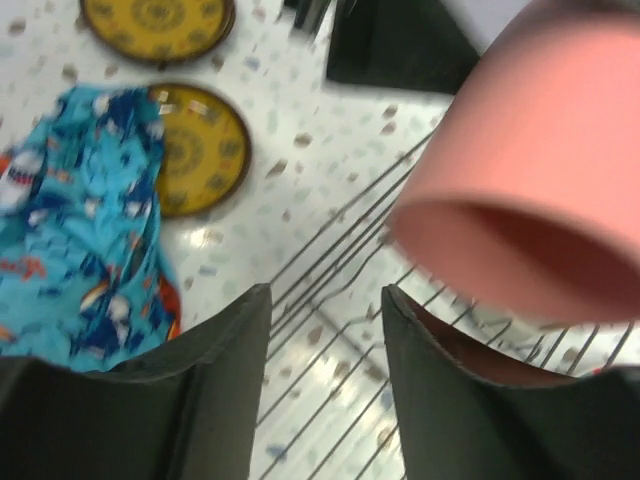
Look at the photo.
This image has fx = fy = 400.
(1) What does the yellow plate at pixel (207, 142) measure across in meters? Digits only.
Solution: 0.084
(2) If you measured from the camera, would the pink cup at pixel (505, 157) or the yellow plate at pixel (207, 142) be closer?
Solution: pink cup
(3) Estimate the true distance between the yellow plate at pixel (207, 142) and the pink cup at pixel (505, 157). Report lengths in meters. Digits only.
Solution: 0.356
